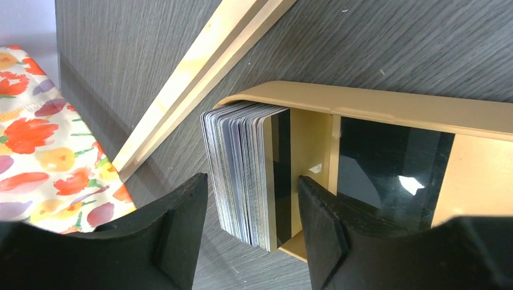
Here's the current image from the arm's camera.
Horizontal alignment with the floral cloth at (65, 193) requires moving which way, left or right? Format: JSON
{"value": "left"}

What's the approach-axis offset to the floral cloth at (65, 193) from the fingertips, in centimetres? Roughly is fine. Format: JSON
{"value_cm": 5}

